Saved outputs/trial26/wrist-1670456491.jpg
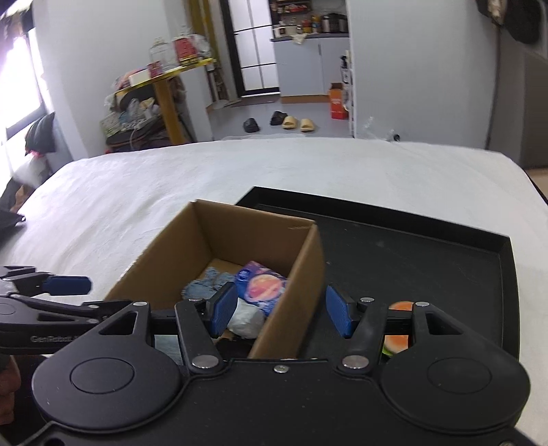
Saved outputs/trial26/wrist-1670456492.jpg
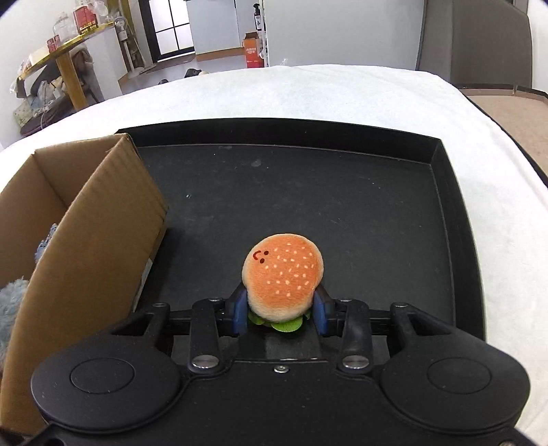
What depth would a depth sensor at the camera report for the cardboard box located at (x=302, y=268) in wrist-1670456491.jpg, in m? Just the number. 0.21
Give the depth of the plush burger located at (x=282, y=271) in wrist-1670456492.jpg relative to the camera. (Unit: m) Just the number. 0.12
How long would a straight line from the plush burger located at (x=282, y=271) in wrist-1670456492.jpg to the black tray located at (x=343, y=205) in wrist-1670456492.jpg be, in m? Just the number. 0.11
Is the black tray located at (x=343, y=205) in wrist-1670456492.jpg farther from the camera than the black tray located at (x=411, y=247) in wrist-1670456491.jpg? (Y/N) N
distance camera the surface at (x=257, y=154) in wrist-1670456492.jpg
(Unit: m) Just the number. 0.26
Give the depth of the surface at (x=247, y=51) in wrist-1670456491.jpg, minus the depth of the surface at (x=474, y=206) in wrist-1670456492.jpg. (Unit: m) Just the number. 2.40
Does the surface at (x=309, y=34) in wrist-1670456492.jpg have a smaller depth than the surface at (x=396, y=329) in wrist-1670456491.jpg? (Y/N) N
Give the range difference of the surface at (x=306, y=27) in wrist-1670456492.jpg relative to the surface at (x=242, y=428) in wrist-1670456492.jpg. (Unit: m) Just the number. 1.02
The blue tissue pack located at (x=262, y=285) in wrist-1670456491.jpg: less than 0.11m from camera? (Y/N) N
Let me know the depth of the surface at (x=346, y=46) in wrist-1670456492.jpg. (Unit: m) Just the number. 1.14
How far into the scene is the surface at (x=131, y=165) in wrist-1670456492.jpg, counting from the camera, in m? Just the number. 0.15
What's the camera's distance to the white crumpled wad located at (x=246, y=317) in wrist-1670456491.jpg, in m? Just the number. 0.23
